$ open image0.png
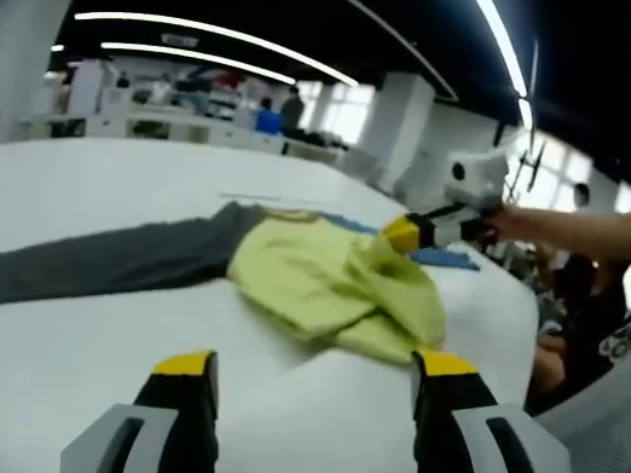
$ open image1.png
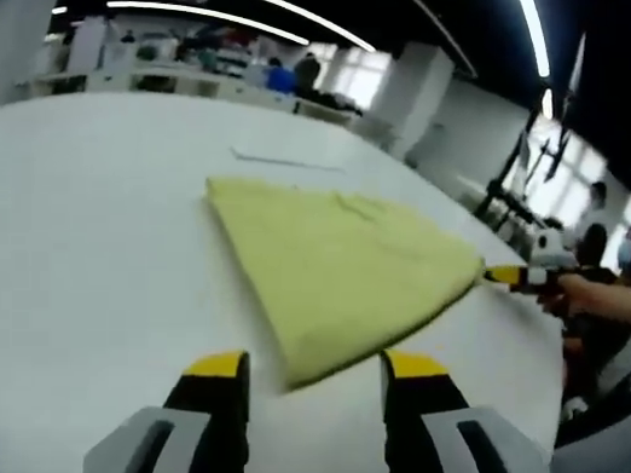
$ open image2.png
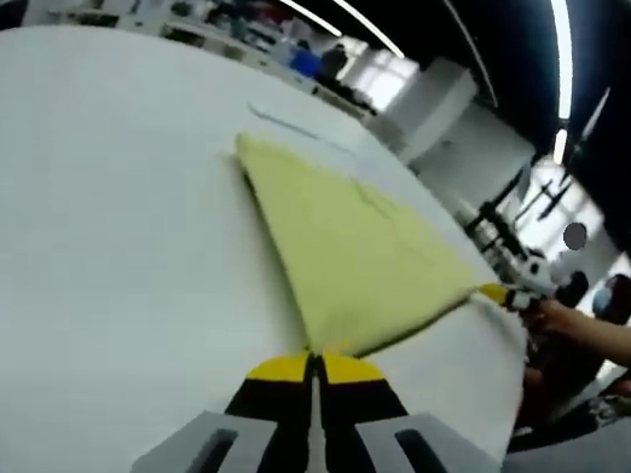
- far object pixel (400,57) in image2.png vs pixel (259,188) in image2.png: Pixel (400,57) in image2.png
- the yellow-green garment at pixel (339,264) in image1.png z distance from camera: 229 mm
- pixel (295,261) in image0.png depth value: 316 mm
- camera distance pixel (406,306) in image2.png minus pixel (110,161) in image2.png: 69 mm
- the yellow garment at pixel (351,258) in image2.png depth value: 205 mm
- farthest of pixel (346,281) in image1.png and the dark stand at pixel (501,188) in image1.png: The dark stand at pixel (501,188) in image1.png
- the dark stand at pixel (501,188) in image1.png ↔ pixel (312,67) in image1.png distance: 4237 mm
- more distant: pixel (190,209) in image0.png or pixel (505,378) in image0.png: Pixel (190,209) in image0.png
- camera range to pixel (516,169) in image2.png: 3349 mm
